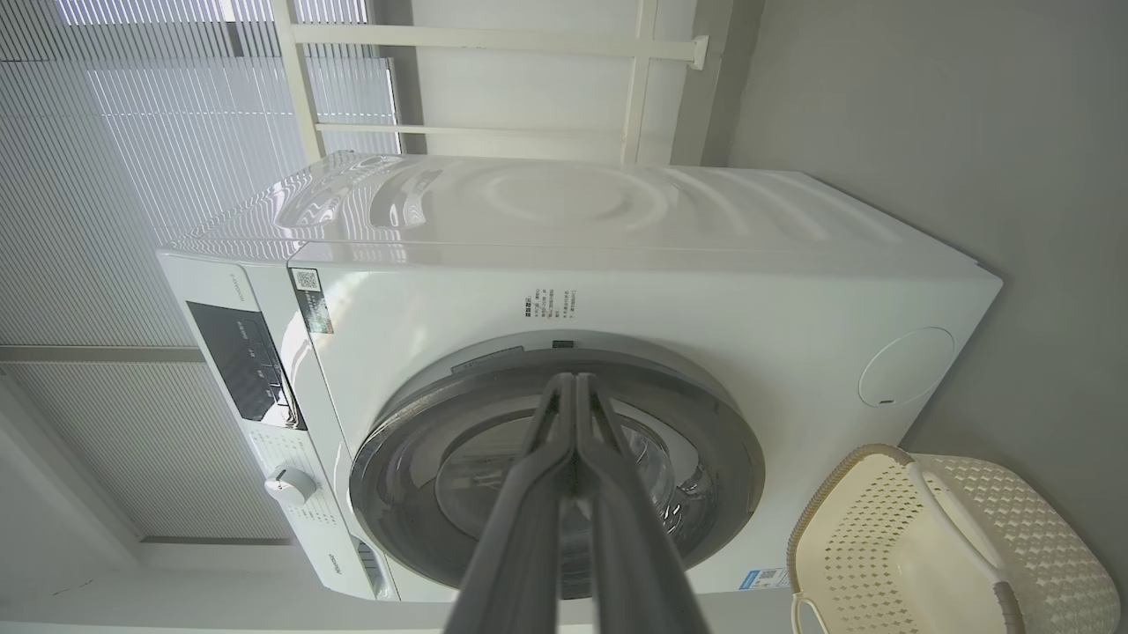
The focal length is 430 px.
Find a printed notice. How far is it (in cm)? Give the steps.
Location: (550, 302)
Endpoints: (524, 303), (576, 303)
Apparent span = 576 − 524 = 52 px
Actual span ≈ 4.7 cm
Distance = focal length × actual span ÷ apparent span = 430 × 4.7 ÷ 52 = 38.9 cm
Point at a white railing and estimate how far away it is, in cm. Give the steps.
Location: (640, 47)
Endpoints: (287, 81), (647, 81)
Apparent span = 647 − 287 = 360 px
Actual span ≈ 80.9 cm
Distance = focal length × actual span ÷ apparent span = 430 × 80.9 ÷ 360 = 96.6 cm
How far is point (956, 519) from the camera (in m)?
0.342
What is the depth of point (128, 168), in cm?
104.3
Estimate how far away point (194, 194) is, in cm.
108.6
